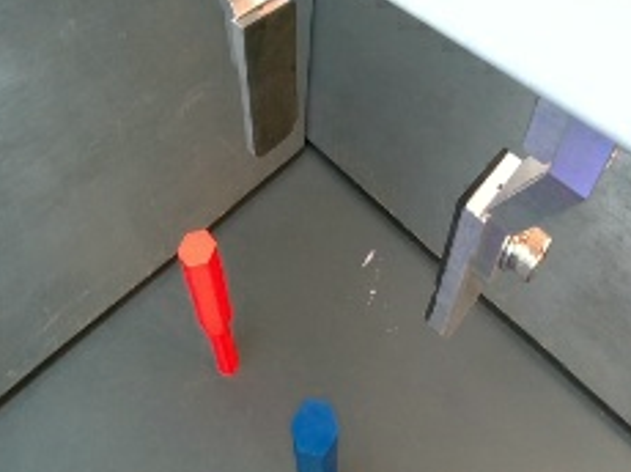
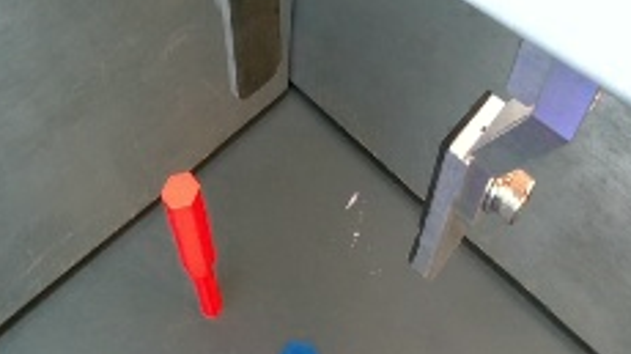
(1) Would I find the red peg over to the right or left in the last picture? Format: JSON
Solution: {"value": "left"}
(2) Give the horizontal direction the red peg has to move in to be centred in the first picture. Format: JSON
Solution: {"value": "right"}
